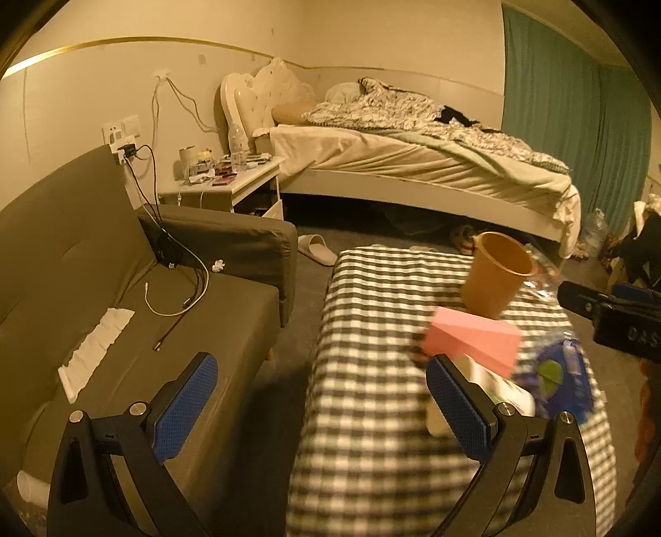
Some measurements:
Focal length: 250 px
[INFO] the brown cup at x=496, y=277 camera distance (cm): 24
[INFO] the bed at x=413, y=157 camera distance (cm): 106
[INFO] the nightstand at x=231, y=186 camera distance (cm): 81
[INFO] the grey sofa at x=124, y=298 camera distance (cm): 60
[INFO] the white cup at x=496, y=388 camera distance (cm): 15
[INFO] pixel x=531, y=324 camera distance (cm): 27
